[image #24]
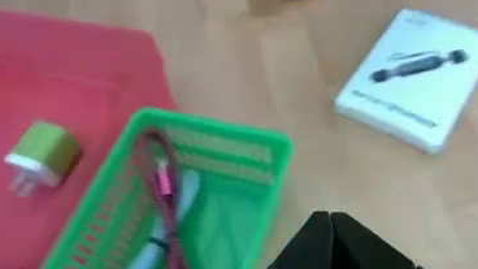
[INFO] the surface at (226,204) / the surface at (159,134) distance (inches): 3
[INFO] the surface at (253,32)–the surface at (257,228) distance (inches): 9
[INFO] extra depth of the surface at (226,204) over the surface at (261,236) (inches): 3
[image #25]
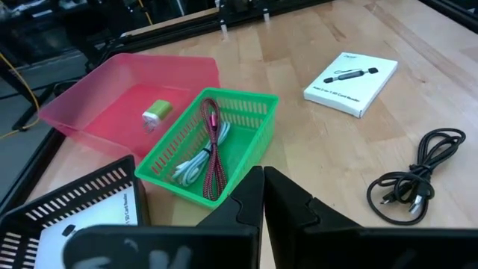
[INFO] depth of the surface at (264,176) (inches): 4
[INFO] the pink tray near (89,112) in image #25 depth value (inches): 18
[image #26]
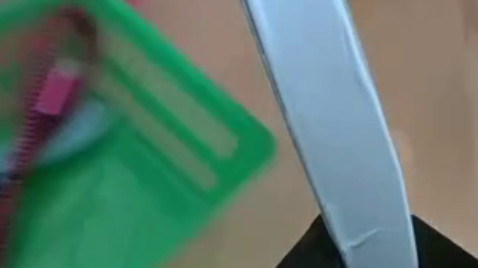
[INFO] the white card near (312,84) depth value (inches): 3
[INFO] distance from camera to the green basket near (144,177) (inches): 9
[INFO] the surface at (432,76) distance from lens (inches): 13
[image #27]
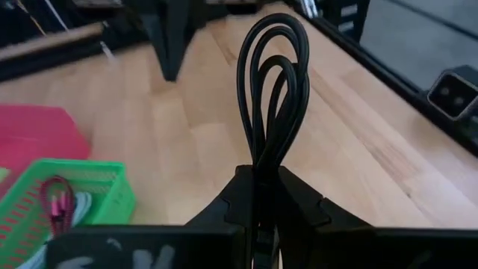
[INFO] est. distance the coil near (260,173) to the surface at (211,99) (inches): 11
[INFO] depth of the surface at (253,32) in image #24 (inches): 16
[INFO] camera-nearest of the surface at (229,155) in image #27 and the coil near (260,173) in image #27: coil near (260,173) in image #27
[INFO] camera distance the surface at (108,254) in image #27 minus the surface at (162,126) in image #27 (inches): -12
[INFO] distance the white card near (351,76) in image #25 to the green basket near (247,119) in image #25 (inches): 6
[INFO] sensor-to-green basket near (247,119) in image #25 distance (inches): 13
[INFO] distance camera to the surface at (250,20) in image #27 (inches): 20
